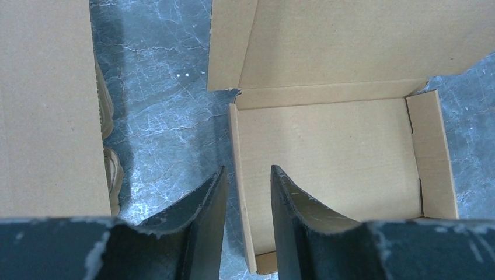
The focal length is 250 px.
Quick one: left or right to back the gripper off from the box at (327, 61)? left
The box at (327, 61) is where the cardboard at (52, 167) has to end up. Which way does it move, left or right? right
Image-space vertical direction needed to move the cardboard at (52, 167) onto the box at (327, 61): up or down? up
